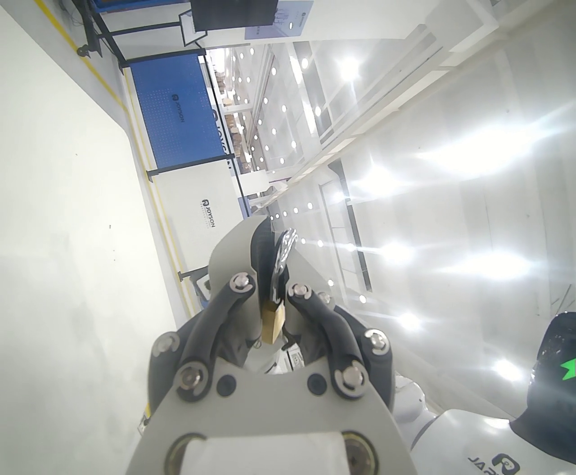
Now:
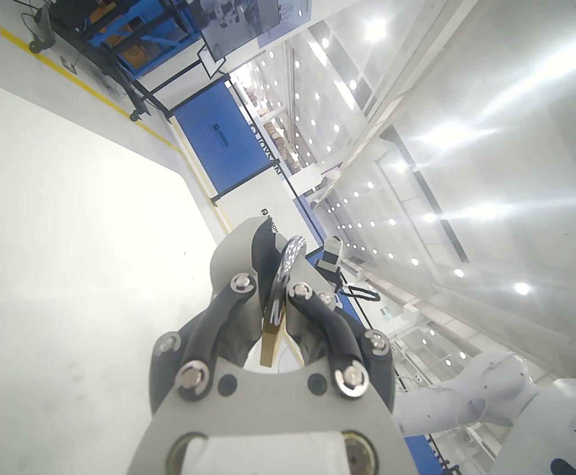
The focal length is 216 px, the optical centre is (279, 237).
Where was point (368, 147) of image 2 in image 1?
[316, 171]
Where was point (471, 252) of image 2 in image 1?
[375, 284]
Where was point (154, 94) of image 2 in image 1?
[114, 36]
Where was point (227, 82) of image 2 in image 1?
[201, 56]
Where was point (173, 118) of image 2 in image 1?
[127, 69]
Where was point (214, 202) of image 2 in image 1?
[150, 176]
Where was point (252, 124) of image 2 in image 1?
[215, 110]
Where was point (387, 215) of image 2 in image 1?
[317, 236]
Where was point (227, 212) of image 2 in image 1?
[161, 192]
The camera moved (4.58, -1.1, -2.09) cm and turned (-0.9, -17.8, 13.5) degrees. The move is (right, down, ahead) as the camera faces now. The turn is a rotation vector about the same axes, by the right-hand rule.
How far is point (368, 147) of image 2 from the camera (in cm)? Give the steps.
Match in image 1: (316, 171)
Lens distortion: small
Corrected for the turn = (316, 171) rotated by (0.9, 17.8, -13.5) degrees = (372, 145)
Disparity in x = 372 − 368 = 4 px, too small to triangulate
Depth ≈ 494.4 cm
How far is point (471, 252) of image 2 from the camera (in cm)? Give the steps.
Match in image 1: (375, 284)
Lens distortion: too large to triangulate
Depth ≈ 386.9 cm
